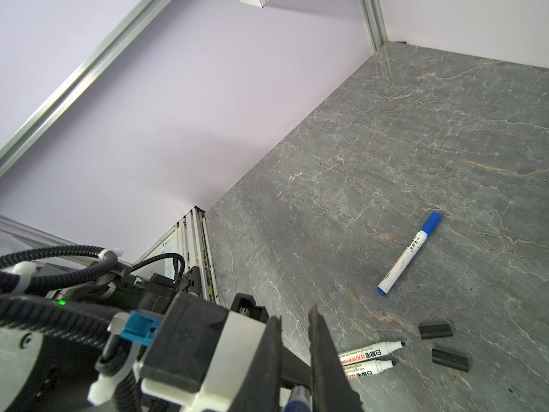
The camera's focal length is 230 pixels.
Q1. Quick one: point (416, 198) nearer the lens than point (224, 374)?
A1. no

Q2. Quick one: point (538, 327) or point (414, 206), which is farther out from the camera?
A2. point (414, 206)

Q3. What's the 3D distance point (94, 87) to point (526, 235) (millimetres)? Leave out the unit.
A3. 779

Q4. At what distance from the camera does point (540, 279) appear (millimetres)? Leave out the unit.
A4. 237

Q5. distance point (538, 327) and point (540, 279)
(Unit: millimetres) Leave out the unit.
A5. 49

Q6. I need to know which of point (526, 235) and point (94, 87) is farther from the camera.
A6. point (94, 87)

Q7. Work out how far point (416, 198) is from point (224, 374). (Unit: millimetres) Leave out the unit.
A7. 374

